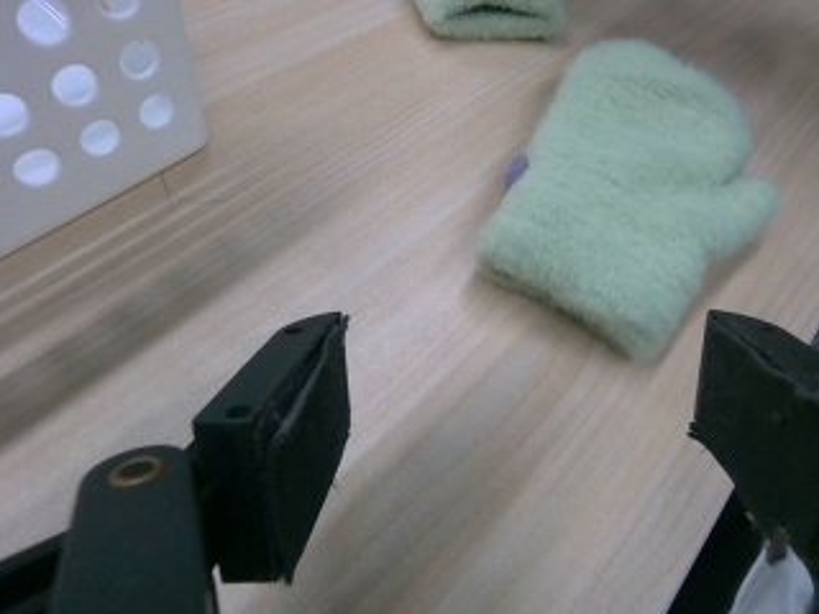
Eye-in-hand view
In the comparison between the plain light-green mitten near (630, 193) and the white perforated basket near (52, 116), the closer to the camera is the white perforated basket.
The real width of the plain light-green mitten near (630, 193) is roughly 2.7 in.
